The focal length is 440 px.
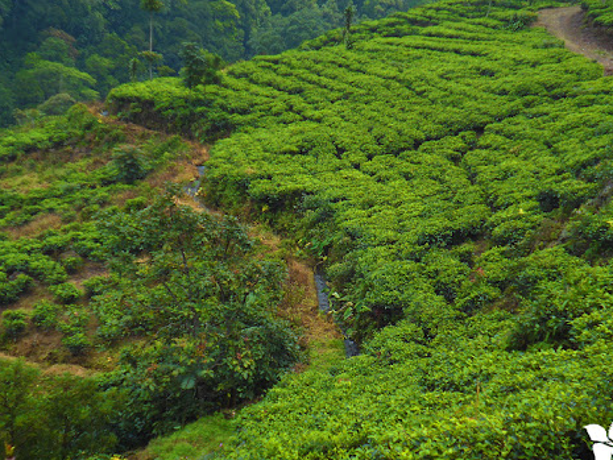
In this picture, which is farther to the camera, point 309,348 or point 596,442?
point 309,348

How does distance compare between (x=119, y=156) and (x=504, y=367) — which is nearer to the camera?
(x=504, y=367)

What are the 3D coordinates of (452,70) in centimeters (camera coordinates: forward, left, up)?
(2654, -906, 986)

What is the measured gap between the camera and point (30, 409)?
23.5 ft

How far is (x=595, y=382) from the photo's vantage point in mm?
4756

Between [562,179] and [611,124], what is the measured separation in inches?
140

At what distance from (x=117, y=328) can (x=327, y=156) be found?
14.2 metres

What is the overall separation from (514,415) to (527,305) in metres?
4.70

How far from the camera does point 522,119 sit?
18347 mm

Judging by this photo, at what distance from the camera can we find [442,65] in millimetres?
27831

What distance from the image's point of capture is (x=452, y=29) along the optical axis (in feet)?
114

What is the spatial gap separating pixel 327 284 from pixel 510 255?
6070mm

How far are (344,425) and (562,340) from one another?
3.81m

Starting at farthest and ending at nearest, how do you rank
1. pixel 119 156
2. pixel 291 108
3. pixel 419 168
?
1. pixel 291 108
2. pixel 119 156
3. pixel 419 168

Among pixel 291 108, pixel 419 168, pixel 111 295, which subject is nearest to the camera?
pixel 111 295

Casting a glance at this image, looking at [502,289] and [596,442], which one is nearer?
[596,442]

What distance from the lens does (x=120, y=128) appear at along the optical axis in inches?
1072

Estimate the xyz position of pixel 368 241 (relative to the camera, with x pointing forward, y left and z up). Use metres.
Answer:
(14.13, -2.03, -0.38)

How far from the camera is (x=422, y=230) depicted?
13517 mm

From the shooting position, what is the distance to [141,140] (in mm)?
26567

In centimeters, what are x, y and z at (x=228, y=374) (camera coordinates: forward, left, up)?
(911, 160, -301)

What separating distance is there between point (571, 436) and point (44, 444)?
294 inches

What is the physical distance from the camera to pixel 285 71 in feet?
108
